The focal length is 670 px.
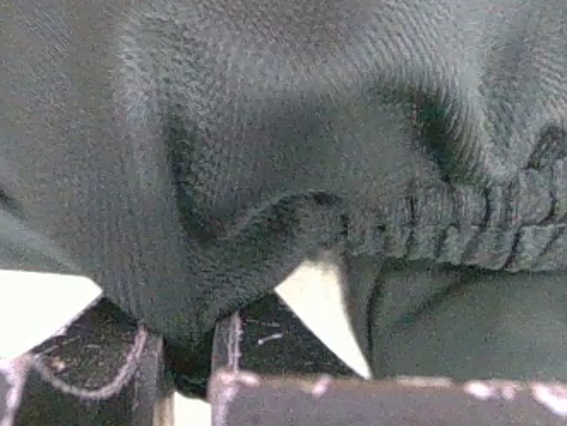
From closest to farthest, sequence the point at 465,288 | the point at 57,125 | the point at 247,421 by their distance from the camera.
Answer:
the point at 247,421
the point at 57,125
the point at 465,288

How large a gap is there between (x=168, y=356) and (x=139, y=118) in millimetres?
39

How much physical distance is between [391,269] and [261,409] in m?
0.225

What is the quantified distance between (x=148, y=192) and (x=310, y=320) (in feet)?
0.529

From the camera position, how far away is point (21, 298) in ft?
0.698

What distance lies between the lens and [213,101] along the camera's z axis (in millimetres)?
110

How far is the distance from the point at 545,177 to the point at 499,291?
0.069 metres

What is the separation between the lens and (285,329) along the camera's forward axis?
3.57 inches

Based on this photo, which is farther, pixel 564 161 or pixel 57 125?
pixel 564 161

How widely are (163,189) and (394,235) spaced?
115mm

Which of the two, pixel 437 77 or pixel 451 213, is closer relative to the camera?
pixel 437 77

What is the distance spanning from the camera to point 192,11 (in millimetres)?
113

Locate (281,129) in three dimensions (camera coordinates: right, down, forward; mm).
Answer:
(0, -15, 118)

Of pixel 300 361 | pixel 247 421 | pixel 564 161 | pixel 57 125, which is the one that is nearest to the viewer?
pixel 247 421

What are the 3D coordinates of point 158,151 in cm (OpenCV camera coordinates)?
(-2.0, -1.0, 10.6)

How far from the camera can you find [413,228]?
20.5cm

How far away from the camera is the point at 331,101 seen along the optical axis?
0.121m

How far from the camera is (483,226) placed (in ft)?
0.687

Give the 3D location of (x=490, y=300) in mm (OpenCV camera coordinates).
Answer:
(77, 32, 257)

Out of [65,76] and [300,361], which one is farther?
[65,76]

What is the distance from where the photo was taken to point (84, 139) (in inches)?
4.26

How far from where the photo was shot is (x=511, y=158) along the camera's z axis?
159 mm
